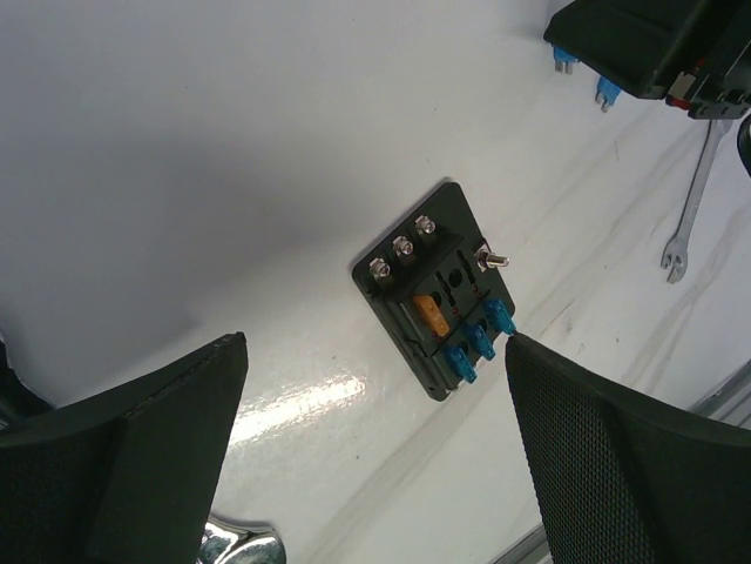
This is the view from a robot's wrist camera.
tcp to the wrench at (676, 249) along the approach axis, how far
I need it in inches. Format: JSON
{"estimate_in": 6.8}
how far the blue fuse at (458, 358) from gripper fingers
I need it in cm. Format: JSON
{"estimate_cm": 6.8}
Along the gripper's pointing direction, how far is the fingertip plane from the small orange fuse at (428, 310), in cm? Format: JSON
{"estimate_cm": 3.0}
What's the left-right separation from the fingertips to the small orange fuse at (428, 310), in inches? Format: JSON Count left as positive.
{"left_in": -1.1}
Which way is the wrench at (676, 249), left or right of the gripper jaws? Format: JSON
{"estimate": "right"}
